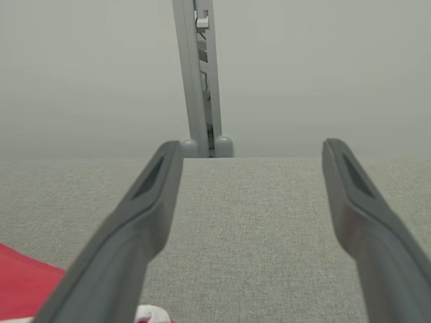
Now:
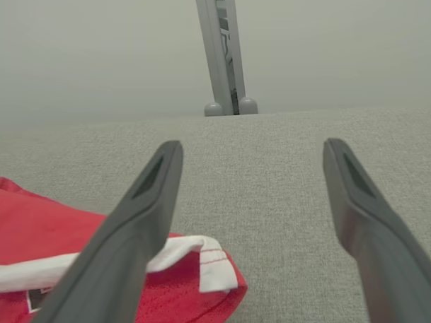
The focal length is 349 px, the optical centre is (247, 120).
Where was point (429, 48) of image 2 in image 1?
[401, 97]
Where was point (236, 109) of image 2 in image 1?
[211, 147]
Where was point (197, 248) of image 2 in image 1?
[145, 320]
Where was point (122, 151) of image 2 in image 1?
[88, 193]
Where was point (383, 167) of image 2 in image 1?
hidden
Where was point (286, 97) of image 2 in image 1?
[262, 136]
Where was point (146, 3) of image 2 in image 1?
[128, 39]
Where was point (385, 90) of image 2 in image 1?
[358, 135]
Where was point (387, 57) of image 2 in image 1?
[360, 104]
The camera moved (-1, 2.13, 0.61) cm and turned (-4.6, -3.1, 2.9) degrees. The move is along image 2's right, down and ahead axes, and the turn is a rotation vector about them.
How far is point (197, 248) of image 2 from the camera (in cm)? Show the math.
In image 1: (145, 320)
Lens distortion: small
With the camera's turn undone = (145, 320) rotated by (4.6, 3.1, -2.9) degrees = (178, 286)
Disparity in y = 286 - 248 = 38 px
Pixels from centre = 286 - 120 = 166 px
Depth = (focal length × move down - pixels from centre × move ahead) / disparity = (349 × 2.13 - 166 × 0.61) / 38 = (743.37 - 101.26) / 38 = 642.11 / 38 = 16.9 cm
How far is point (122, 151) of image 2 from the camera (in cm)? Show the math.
In image 1: (88, 193)
Lens distortion: small
With the camera's turn undone = (88, 193) rotated by (4.6, 3.1, -2.9) degrees = (115, 170)
Disparity in y = 170 - 151 = 19 px
Pixels from centre = 170 - 120 = 50 px
Depth = (focal length × move down - pixels from centre × move ahead) / disparity = (349 × 2.13 - 50 × 0.61) / 19 = (743.37 - 30.5) / 19 = 712.87 / 19 = 37.5 cm
